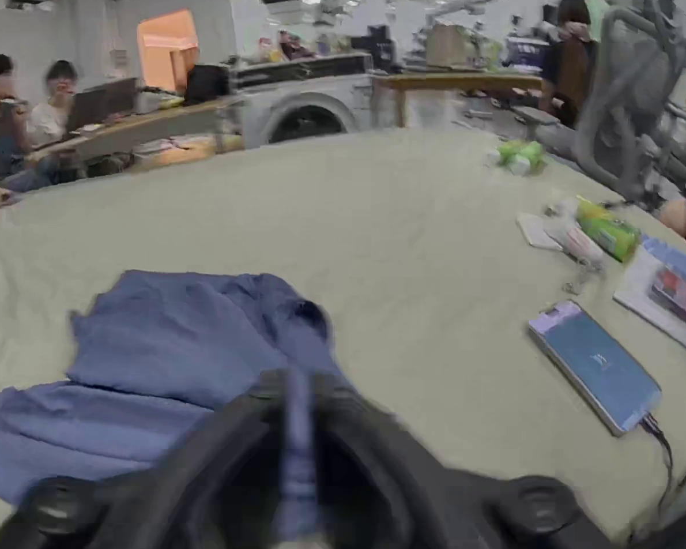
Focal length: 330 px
<question>I'm trying to figure out how much farther back pixel 79,202 is than pixel 441,301. Any idea (m)? Number only.</question>
<answer>0.391</answer>
<question>From the camera's point of view, is pixel 483,352 or pixel 56,408 farther away?</question>
<answer>pixel 483,352</answer>
<question>what depth is pixel 114,169 at
(Unit: m) Number only.</question>
<answer>1.475</answer>
<question>depth check: pixel 226,30 vs pixel 184,252, which is farther</question>
<answer>pixel 226,30</answer>
<question>Q: distance between pixel 184,252 and pixel 483,352 (m)? Number only.</question>
<answer>0.424</answer>
